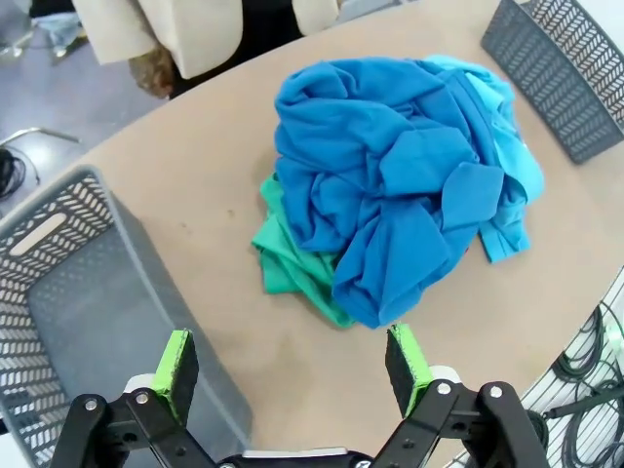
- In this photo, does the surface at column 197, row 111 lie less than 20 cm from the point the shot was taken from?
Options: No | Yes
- No
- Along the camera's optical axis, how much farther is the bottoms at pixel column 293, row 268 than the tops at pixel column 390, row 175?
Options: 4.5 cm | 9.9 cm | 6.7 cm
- 6.7 cm
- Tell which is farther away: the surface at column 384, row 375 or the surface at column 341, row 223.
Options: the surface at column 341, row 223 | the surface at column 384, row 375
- the surface at column 384, row 375
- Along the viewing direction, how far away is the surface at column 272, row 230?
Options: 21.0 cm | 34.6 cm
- 34.6 cm
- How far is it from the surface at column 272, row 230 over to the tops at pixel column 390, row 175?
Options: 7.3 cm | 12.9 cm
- 12.9 cm
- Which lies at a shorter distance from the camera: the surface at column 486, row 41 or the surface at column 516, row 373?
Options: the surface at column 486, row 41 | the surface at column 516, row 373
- the surface at column 516, row 373
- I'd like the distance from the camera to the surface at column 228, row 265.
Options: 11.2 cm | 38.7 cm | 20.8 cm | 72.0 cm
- 38.7 cm
